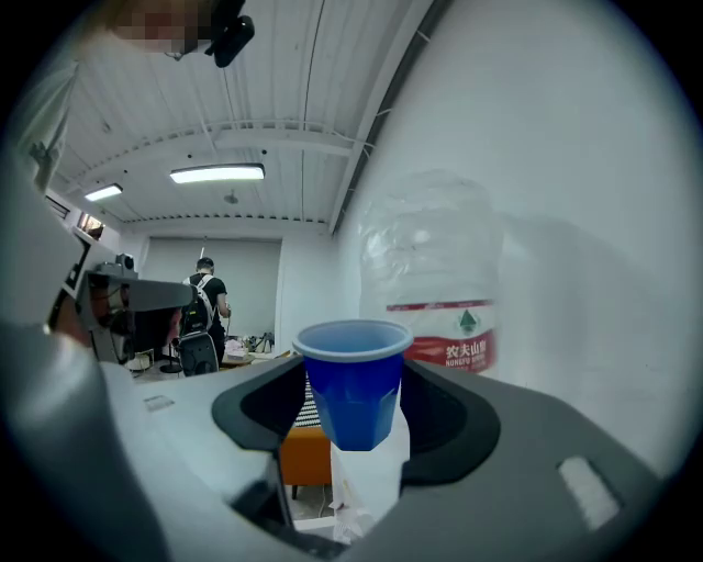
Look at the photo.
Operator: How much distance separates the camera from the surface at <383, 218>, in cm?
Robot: 26 cm
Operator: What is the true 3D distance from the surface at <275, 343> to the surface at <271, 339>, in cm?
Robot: 16 cm
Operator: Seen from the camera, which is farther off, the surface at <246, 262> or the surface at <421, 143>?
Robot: the surface at <246, 262>
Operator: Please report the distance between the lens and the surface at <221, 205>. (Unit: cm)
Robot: 232 cm
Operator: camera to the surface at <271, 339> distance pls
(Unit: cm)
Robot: 264 cm
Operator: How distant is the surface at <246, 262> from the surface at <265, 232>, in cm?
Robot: 70 cm
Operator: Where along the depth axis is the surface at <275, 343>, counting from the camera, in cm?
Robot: 254 cm
